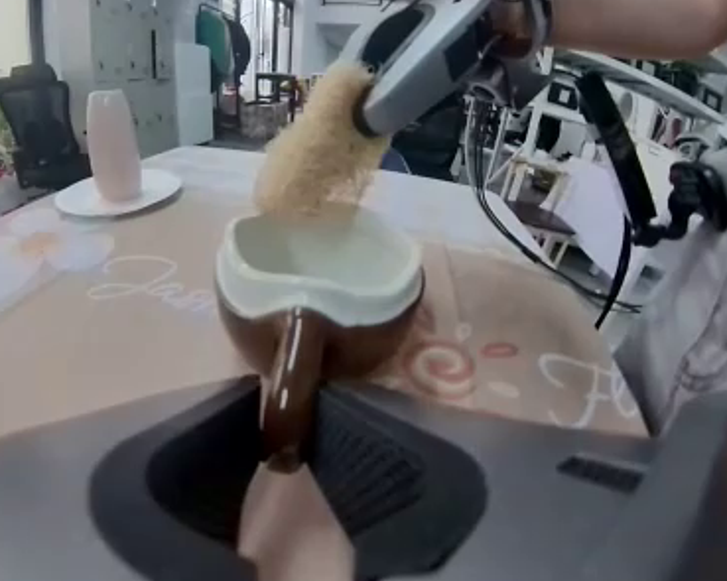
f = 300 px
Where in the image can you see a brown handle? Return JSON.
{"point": [288, 388]}
